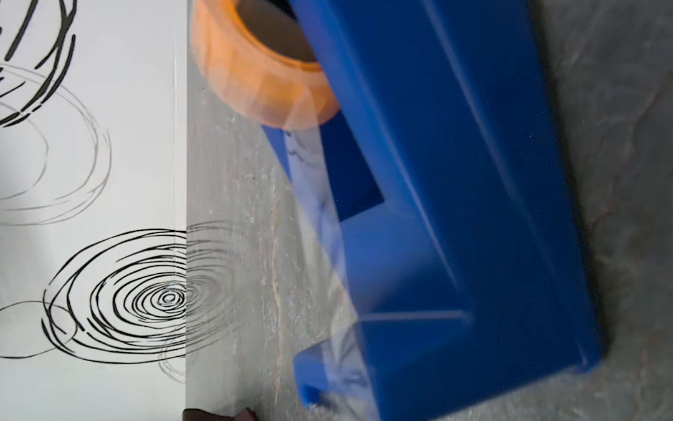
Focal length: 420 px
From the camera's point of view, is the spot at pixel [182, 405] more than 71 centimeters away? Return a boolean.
true

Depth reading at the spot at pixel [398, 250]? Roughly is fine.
9 centimeters

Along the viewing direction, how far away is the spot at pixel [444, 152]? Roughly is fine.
9 centimeters

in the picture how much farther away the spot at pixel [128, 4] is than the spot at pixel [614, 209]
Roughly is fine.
40 centimeters

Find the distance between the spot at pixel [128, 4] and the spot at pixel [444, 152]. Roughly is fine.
51 centimeters

